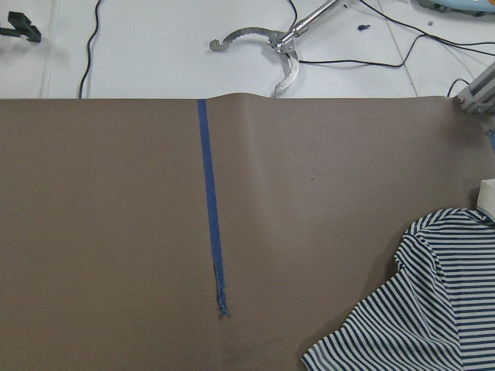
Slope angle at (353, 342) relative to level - 27°
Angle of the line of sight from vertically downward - 26°
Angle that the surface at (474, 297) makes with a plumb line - 88°
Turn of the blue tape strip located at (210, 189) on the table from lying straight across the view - 82°
